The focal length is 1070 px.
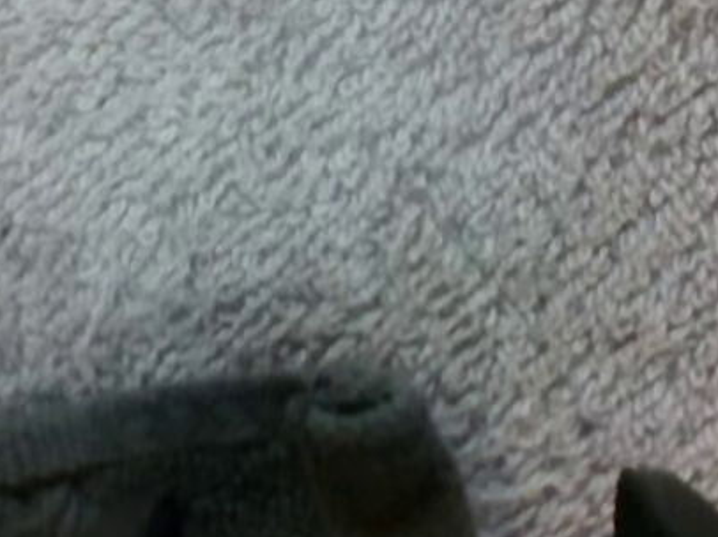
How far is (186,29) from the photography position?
0.412 ft

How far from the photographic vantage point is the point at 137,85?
0.416 feet

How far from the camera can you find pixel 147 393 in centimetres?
13.2

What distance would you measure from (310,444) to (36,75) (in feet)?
0.18

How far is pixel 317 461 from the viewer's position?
0.13m

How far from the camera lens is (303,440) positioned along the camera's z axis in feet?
0.42

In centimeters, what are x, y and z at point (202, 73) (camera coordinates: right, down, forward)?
(-1.8, -2.3, 12.6)

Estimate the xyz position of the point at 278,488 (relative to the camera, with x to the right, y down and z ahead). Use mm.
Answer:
(-10, 27, 129)

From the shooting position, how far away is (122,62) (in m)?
0.13

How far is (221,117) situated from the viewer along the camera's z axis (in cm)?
12.7

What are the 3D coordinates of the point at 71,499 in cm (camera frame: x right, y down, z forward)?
(-3.4, 2.7, 12.7)

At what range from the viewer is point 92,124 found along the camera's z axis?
12.8cm

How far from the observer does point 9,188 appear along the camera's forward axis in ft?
0.42
